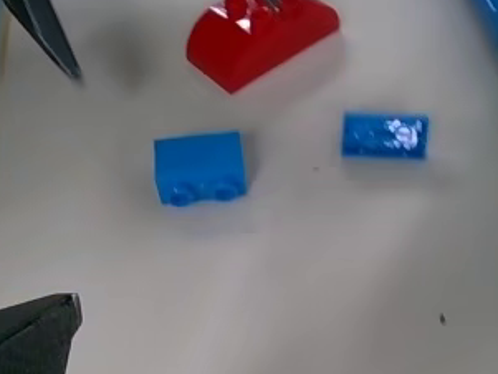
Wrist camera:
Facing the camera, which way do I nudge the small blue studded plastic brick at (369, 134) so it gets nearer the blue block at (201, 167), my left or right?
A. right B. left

A

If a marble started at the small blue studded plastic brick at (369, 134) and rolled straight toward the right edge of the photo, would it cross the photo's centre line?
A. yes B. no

B

